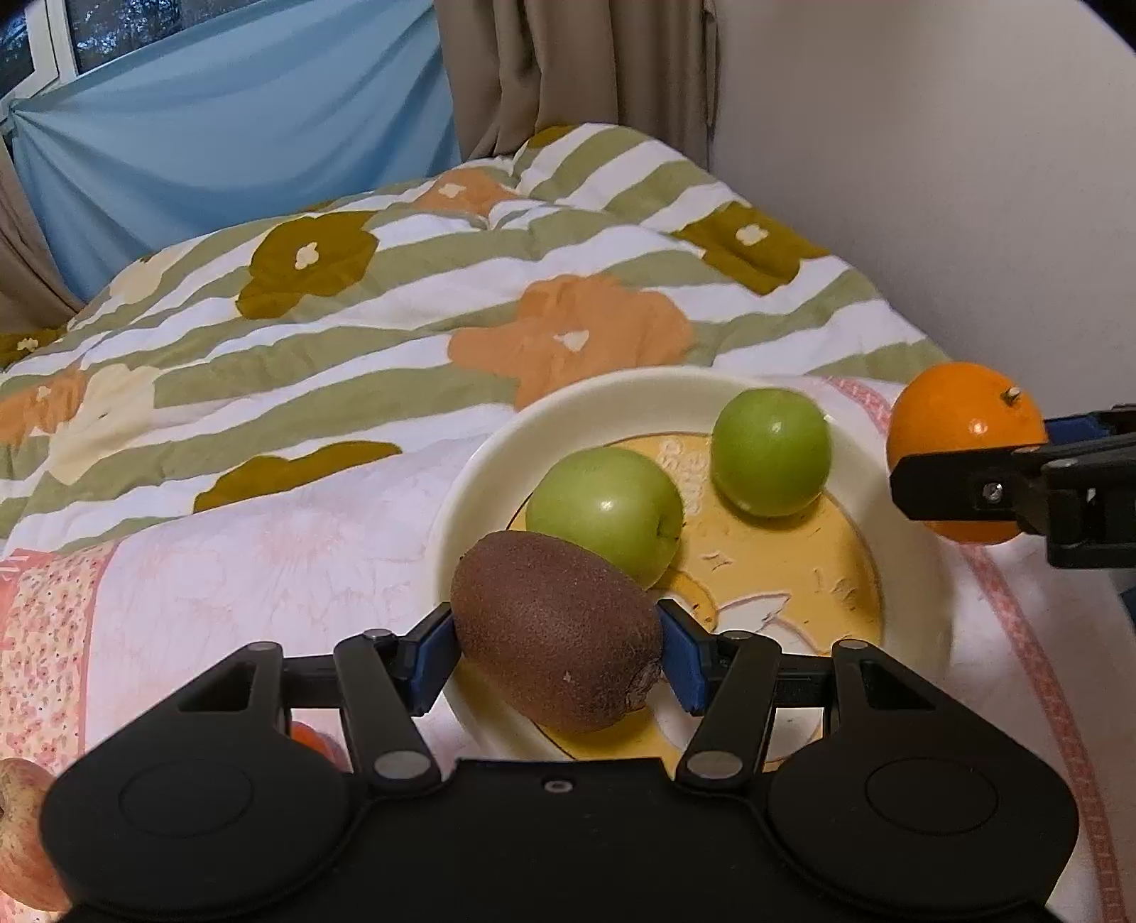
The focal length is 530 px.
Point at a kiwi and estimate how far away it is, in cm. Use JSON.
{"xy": [566, 636], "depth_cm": 12.1}
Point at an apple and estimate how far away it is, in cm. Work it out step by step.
Location: (609, 501)
Opposite edges: (547, 473), (679, 538)
Apparent size = √((679 - 547)² + (538 - 473)²) = 147 px
Physical size ≈ 5.1 cm
Depth = focal length × physical size / apparent size = 530 × 5.1 / 147 = 18.4 cm
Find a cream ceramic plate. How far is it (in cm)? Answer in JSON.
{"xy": [845, 569], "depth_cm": 19.7}
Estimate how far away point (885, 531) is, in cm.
19.4
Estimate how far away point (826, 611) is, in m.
0.187
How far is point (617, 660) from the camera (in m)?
0.122
